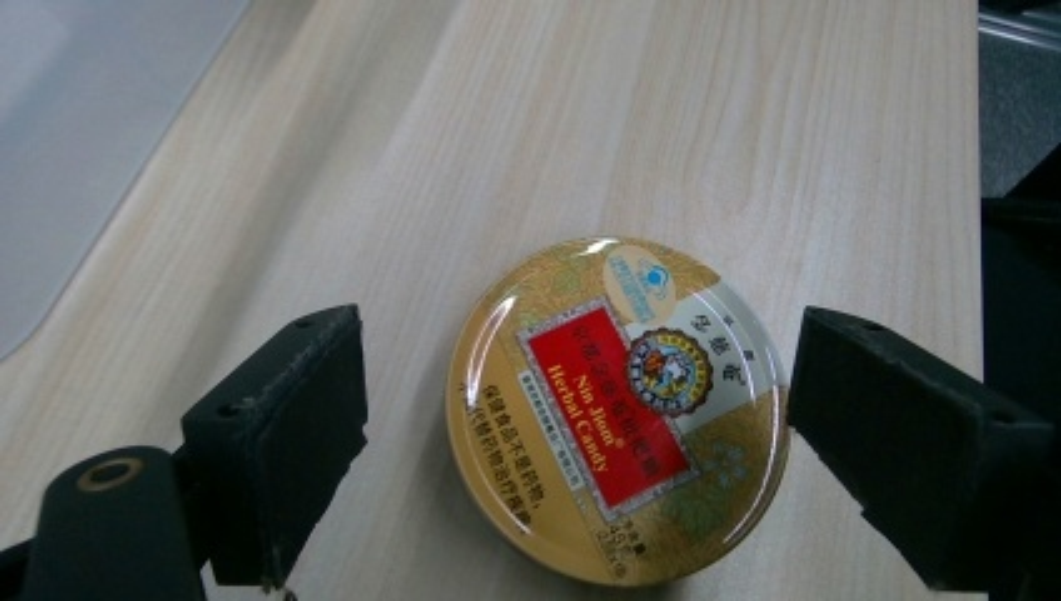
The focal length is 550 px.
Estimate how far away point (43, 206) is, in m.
0.14
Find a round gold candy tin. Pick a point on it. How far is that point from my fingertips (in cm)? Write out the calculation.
Where the fingertips would meet: at (576, 336), depth ~ 11.4 cm
Round gold candy tin: at (616, 406), depth ~ 10.9 cm
Forward = object depth - fingertip depth = 10.9 - 11.4 = -0.5 cm
Right of the fingertips ~ 0.8 cm
Down from the fingertips ~ 1.4 cm
Distance = sqrt(forward**2 + right**2 + down**2) = sqrt((-0.5)**2 + 0.8**2 + 1.4**2) = 1.7 cm
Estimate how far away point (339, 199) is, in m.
0.15
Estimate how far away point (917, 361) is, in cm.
7.3
